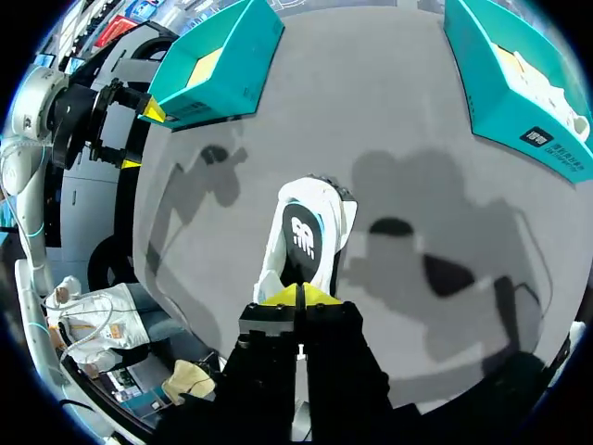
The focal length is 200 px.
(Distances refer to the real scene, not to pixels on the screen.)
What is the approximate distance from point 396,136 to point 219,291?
0.460 metres

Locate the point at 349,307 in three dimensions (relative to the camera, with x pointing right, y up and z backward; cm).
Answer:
(2.3, -4.5, -8.4)

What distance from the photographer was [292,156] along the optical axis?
32.7 cm

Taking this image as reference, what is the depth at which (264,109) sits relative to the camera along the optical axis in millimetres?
355

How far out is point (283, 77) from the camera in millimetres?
340

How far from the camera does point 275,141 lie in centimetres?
34.1

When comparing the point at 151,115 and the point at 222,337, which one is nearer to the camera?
the point at 151,115

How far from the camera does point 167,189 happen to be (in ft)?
1.613

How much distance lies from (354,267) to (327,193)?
132 mm

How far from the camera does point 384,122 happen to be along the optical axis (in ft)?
0.872

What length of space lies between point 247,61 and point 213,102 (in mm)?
107

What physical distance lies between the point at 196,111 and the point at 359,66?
0.358 metres

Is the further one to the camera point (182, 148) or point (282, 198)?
point (182, 148)

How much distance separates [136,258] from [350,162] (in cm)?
89.4

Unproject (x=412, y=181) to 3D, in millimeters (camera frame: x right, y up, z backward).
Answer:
(162, 47, -250)

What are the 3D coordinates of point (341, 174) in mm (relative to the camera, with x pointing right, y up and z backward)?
(62, 60, -293)

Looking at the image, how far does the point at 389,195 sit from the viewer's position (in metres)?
0.264

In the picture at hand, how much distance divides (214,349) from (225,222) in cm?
36.5

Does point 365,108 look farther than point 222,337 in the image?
No

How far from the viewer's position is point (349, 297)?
11.11 inches

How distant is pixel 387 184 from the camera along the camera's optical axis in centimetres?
26.5

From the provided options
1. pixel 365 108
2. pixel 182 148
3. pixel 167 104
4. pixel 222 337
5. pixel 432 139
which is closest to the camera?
pixel 432 139

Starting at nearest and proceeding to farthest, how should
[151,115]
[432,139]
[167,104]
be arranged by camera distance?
[151,115]
[432,139]
[167,104]
